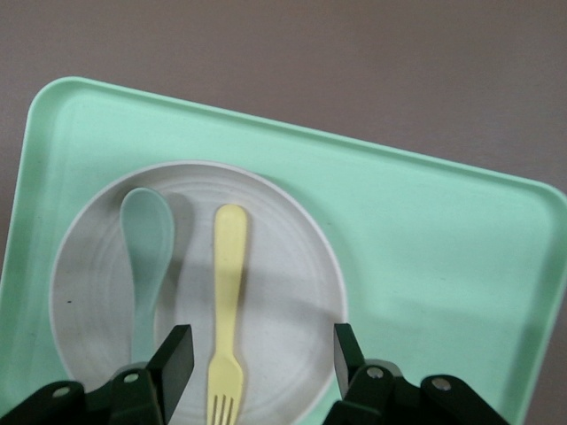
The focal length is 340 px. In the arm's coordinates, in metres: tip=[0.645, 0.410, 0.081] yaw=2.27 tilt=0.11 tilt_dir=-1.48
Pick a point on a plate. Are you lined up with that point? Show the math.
Plate: pixel (283, 275)
Going straight down, the gripper lands at: (279, 292)
Error right in the picture ~ 0.004 m
Error up in the picture ~ 0.012 m
Picture right, in the arm's axes = (cos(yaw), sin(yaw)) = (cos(2.27), sin(2.27)) = (-0.644, 0.765)
Picture up, in the arm's axes = (-sin(yaw), cos(yaw)) = (-0.765, -0.644)
Move = error right * picture right + error up * picture up = 0.004 * (-0.644, 0.765) + 0.012 * (-0.765, -0.644) = (-0.012, -0.005) m
Goal = tip + move = (0.645, 0.410) + (-0.012, -0.005) = (0.633, 0.405) m
Distance to move = sqrt((-0.012)**2 + (-0.005)**2) = 0.013 m
Lined up (within 0.02 m)? 0.013 < 0.02, so yes
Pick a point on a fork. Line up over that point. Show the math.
Fork: pixel (229, 293)
Going straight down, the gripper lands at: (279, 292)
Error right in the picture ~ -0.035 m
Error up in the picture ~ 0.001 m
Picture right, in the arm's axes = (cos(yaw), sin(yaw)) = (cos(2.27), sin(2.27)) = (-0.644, 0.765)
Picture up, in the arm's axes = (-sin(yaw), cos(yaw)) = (-0.765, -0.644)
Move = error right * picture right + error up * picture up = -0.035 * (-0.644, 0.765) + 0.001 * (-0.765, -0.644) = (0.022, -0.027) m
Goal = tip + move = (0.645, 0.410) + (0.022, -0.027) = (0.667, 0.383) m
Distance to move = sqrt(0.022**2 + (-0.027)**2) = 0.035 m
Lined up before the move (within 0.02 m)? 0.035 >= 0.02, so no
